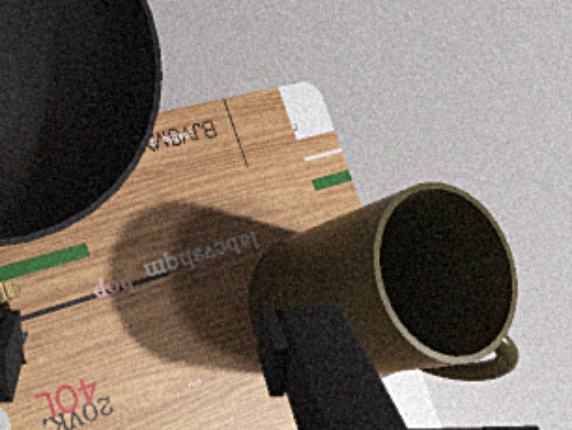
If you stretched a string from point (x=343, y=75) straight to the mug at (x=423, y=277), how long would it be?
About 5.5 inches.
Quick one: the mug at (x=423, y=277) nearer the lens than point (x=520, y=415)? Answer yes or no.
Yes.
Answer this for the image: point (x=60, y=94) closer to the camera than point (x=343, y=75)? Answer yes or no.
Yes.
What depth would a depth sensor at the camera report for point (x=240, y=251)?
About 17.2 inches.
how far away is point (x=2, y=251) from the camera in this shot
About 14.5 inches.
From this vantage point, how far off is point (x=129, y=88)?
About 15.1 inches.
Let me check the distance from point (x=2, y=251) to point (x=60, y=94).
About 3.2 inches.
